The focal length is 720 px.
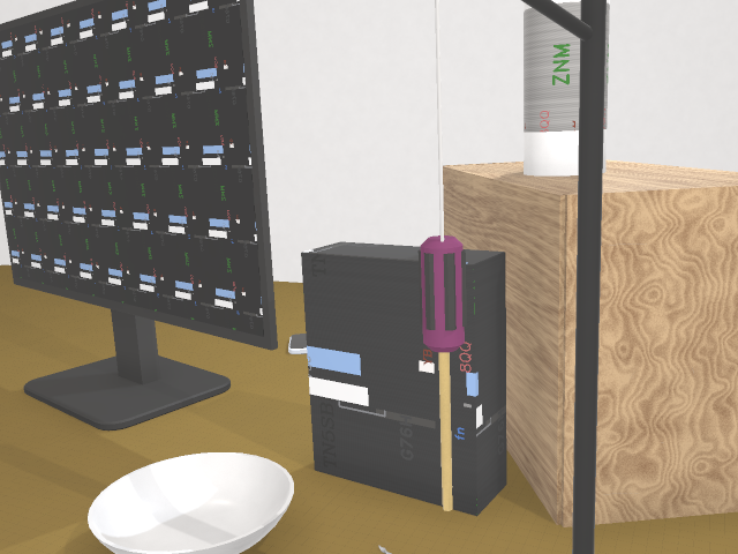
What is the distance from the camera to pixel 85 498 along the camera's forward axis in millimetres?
612

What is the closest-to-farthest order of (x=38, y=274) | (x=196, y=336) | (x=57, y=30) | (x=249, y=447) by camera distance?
(x=249, y=447)
(x=57, y=30)
(x=38, y=274)
(x=196, y=336)

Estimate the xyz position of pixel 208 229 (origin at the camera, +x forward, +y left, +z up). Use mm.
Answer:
(697, 156, 46)

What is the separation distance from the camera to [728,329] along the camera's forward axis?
20.47 inches

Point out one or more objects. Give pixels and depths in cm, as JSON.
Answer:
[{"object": "monitor", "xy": [135, 186], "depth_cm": 77.0}, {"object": "screwdriver", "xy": [443, 327], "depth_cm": 28.1}, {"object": "box", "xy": [399, 374], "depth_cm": 57.2}, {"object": "bowl", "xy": [193, 506], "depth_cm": 58.1}]

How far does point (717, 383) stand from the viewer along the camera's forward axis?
528 millimetres

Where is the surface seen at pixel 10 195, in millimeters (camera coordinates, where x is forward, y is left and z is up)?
(985, 490, 111)

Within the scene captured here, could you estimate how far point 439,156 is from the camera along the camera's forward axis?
270mm

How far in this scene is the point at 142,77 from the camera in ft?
2.38

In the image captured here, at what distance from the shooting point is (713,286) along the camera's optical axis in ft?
1.68

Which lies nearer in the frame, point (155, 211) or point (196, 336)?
point (155, 211)

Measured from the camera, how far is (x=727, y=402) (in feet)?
1.74

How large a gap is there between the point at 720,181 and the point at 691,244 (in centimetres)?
7.0

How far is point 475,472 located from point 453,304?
30.9 cm

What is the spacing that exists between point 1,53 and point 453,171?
60.1 centimetres

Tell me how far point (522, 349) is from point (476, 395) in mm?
83

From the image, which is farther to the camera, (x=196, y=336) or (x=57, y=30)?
(x=196, y=336)

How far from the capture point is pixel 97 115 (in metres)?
0.80
